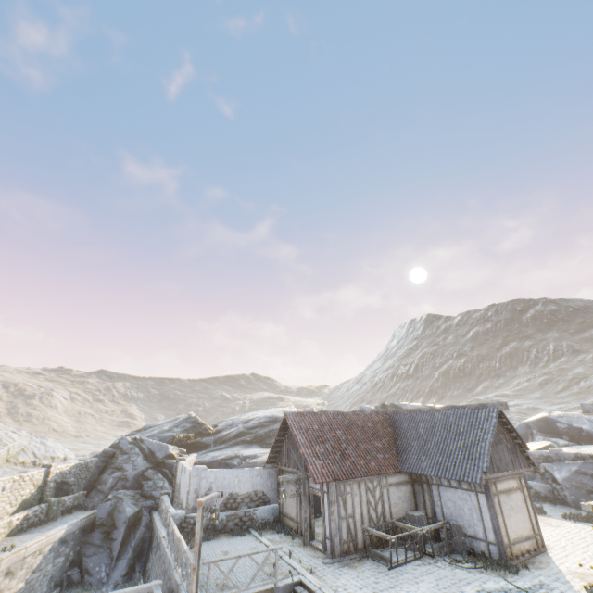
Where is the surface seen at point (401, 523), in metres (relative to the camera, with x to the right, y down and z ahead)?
(4.84, 10.42, 13.63)

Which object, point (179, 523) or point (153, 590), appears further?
point (179, 523)

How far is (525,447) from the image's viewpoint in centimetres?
1445

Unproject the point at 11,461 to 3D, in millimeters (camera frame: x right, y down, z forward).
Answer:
(-23017, 13361, 23953)

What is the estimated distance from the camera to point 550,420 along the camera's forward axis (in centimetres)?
2947

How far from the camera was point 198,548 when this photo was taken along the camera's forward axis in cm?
1014

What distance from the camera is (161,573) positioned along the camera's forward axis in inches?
572

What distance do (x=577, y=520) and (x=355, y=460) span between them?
13.3 m

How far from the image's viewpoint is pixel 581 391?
56.2 meters

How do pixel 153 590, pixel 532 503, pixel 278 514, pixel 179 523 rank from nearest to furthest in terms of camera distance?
1. pixel 153 590
2. pixel 532 503
3. pixel 179 523
4. pixel 278 514

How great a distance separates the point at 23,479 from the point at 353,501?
20.5m

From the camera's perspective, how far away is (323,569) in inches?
471

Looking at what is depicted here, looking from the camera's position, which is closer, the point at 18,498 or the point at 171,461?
the point at 18,498

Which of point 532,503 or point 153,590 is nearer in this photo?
point 153,590

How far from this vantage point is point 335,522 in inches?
520

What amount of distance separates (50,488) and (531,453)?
115 feet

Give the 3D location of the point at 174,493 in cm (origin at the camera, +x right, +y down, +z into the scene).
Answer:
(-873, 1410, 2123)

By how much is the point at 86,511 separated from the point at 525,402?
71.4 meters

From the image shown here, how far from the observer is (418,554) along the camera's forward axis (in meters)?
12.8

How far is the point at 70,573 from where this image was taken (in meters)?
17.8

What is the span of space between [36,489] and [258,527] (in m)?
15.3

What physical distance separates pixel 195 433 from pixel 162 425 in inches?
156

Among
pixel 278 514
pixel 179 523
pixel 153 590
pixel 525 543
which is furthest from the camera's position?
pixel 278 514
